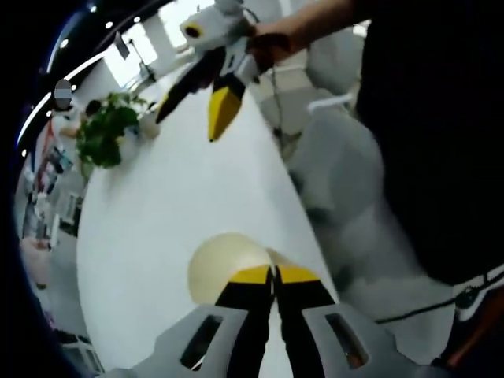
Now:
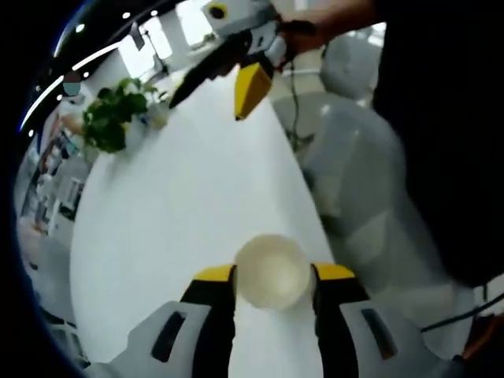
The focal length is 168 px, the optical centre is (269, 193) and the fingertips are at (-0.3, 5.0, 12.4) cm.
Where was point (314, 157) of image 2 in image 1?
[302, 155]
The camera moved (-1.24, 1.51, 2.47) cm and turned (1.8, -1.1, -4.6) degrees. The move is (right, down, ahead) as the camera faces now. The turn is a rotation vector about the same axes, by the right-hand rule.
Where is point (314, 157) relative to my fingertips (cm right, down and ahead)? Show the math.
Match in image 1: (302, 155)
Lens distortion: small
With the camera's turn undone = (302, 155) rotated by (-1.8, 1.1, 4.6) degrees = (308, 163)
Disparity in x = 308 - 314 = -6 px, too small to triangulate
Estimated depth ~ 29.3 cm
Right of the camera ~ 8.2 cm
Down from the camera ~ -6.5 cm
Offset = (right, down, depth) - fingertips = (8.2, -6.5, 29.3) - (-0.3, 5.0, 12.4) = (8.5, -11.5, 16.9) cm
Between the fingers? no
